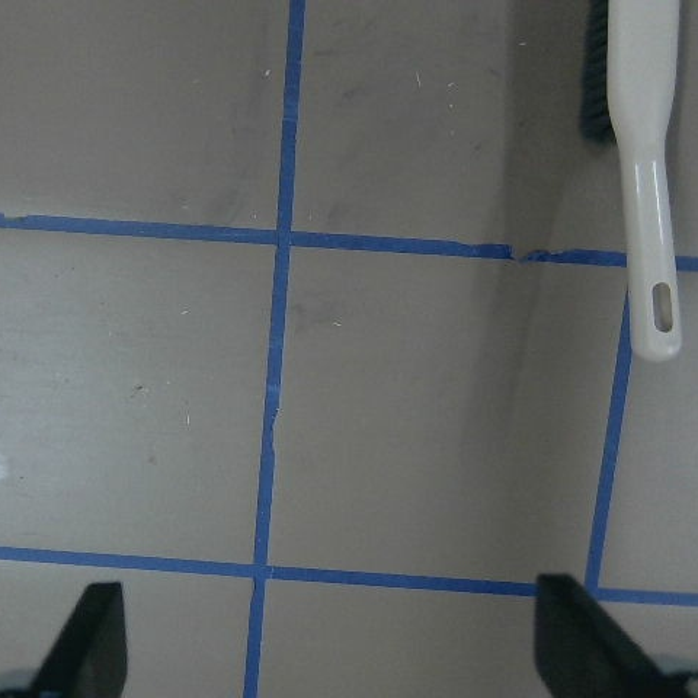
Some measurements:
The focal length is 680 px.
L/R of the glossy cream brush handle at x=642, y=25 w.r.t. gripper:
right
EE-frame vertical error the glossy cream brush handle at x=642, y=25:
up 21.7cm
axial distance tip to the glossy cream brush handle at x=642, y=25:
24.1cm
